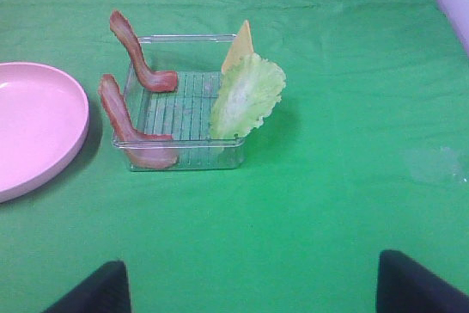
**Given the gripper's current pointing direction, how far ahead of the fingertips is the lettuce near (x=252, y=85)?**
35.2cm

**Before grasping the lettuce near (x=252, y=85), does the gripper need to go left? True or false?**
false

